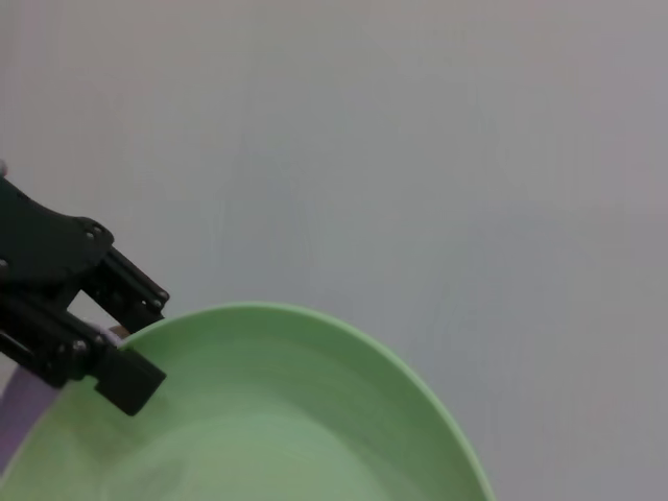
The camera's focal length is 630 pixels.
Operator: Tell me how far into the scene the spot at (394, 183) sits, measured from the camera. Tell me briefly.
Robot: That's 52 cm.
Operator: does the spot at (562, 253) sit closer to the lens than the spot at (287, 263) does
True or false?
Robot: true
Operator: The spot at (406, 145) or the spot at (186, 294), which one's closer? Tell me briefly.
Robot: The spot at (406, 145), by the look of it.
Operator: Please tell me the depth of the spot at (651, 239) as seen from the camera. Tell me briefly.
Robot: The spot at (651, 239) sits about 43 cm away.
